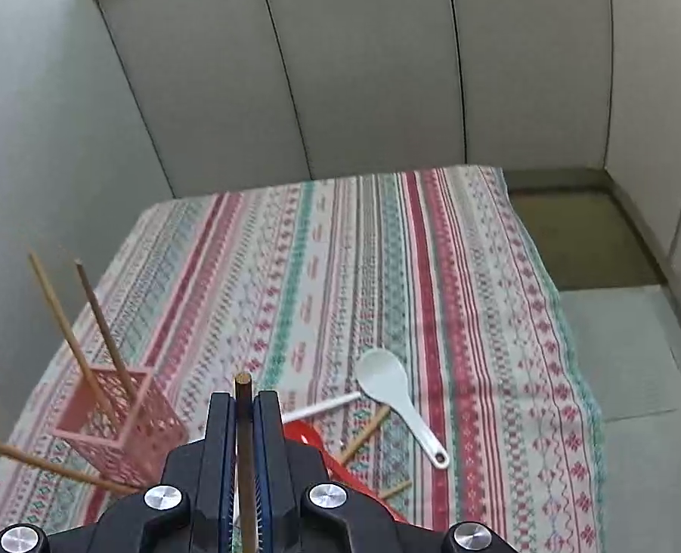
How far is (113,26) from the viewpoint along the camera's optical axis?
3.057 ft

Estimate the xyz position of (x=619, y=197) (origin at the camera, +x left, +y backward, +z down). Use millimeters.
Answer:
(-761, -1080, -208)

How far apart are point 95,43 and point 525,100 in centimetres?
104.0

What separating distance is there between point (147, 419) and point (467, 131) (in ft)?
3.326

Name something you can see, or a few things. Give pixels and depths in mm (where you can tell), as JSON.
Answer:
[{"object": "pink slotted holder", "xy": [125, 418]}, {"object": "white spoon", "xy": [395, 387], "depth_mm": 432}]

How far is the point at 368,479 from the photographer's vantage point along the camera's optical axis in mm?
369

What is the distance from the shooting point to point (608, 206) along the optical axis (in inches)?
44.62

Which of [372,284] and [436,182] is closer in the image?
[372,284]

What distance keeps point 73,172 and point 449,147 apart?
88.3 centimetres

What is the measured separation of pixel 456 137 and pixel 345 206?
22.41 inches

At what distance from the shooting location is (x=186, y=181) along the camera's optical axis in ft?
4.078

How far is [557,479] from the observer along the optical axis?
0.340m

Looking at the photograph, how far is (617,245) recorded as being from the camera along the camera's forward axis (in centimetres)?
101.5

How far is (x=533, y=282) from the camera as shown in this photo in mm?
521

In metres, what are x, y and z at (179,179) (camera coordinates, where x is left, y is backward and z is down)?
(0.447, -1.241, -0.278)

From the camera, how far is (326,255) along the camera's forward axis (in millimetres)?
611

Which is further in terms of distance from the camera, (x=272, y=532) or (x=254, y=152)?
(x=254, y=152)

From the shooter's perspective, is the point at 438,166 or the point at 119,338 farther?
the point at 438,166
